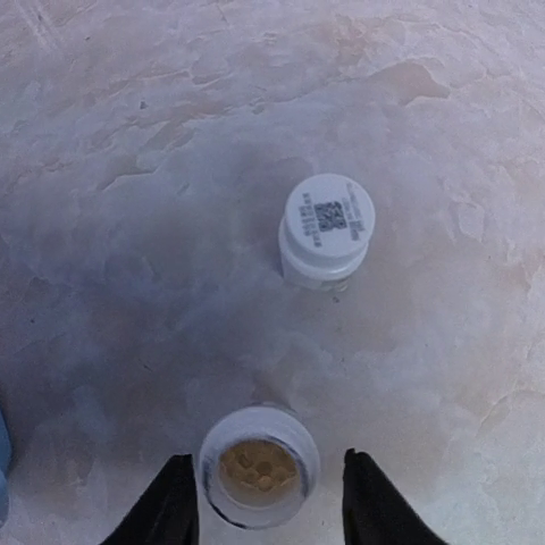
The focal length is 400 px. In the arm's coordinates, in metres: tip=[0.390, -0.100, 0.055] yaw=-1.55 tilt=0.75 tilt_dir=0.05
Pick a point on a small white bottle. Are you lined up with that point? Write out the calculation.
Small white bottle: at (327, 221)
Where the gripper would land if lowered vertically: (269, 471)
Error right in the picture ≈ 0.017 m
Error up in the picture ≈ 0.066 m
Picture right, in the arm's axes = (cos(yaw), sin(yaw)) = (cos(-1.55), sin(-1.55)) = (0.021, -1.000)
Picture up, in the arm's axes = (-sin(yaw), cos(yaw)) = (1.000, 0.021)
Move = error right × picture right + error up × picture up = 0.017 × (0.021, -1.000) + 0.066 × (1.000, 0.021) = (0.066, -0.016) m
Target = tip + move = (0.390, -0.100) + (0.066, -0.016) = (0.456, -0.116) m
Length of the move = √(0.066² + (-0.016)²) = 0.068 m
Lined up (within 0.02 m)? 0.068 ≥ 0.02, so no
